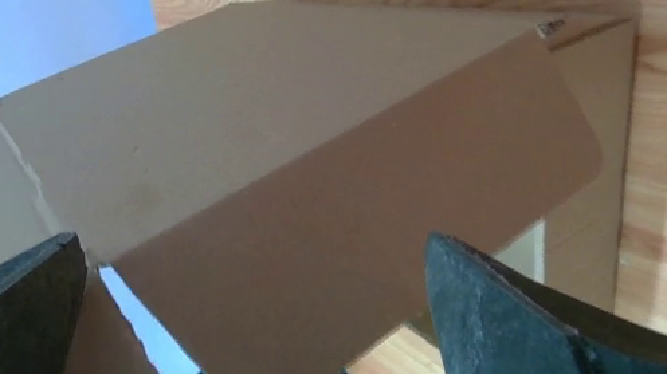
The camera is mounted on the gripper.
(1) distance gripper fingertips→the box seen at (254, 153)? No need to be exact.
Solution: about 3 centimetres
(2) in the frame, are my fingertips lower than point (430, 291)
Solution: no
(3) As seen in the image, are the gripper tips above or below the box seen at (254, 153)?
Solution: below
